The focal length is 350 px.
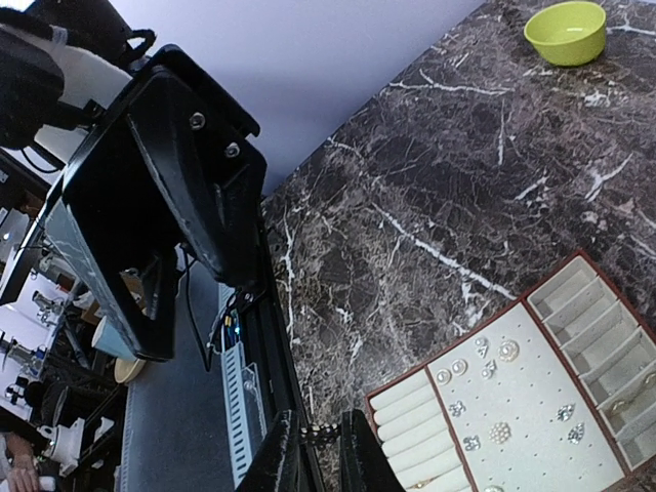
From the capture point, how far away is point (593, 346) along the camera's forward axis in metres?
0.185

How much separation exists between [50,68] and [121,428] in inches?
30.27

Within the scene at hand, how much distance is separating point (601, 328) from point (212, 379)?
1.570 feet

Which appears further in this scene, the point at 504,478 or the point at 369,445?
the point at 504,478

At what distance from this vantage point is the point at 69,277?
102.1 centimetres

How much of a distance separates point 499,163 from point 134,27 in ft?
2.049

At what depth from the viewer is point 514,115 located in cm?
35.4

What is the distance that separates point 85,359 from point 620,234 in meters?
3.845

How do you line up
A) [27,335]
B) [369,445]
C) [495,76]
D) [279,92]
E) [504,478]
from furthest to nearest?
[27,335], [279,92], [495,76], [504,478], [369,445]

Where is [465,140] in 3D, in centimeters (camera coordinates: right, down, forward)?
(18.0, -12.9, 39.1)

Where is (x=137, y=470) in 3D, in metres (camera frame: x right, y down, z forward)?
(-0.322, 0.400, 0.482)

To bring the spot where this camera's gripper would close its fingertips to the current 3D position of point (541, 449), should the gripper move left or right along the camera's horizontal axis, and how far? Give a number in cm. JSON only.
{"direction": "right", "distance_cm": 13.8}

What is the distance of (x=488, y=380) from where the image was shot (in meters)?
0.214

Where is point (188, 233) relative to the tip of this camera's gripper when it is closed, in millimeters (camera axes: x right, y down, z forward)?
(-38, -56, 3)

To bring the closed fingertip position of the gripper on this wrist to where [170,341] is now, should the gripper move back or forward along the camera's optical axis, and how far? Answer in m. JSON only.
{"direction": "forward", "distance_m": 0.020}

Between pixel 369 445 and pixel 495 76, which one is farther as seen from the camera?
pixel 495 76

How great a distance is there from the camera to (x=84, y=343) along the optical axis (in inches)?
117.81

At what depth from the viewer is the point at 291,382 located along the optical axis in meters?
0.376

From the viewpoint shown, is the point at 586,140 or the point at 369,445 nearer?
the point at 369,445

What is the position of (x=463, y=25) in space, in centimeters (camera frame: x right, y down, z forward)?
(28.6, -43.5, 55.5)

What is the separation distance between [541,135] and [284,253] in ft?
1.277

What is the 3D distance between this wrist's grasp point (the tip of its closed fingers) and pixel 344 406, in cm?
24.1

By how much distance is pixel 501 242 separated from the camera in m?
0.290

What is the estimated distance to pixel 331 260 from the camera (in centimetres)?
44.8

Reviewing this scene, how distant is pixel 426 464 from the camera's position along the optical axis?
0.683 feet

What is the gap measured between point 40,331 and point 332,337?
3.840 m

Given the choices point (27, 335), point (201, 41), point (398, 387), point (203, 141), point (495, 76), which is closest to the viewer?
point (203, 141)
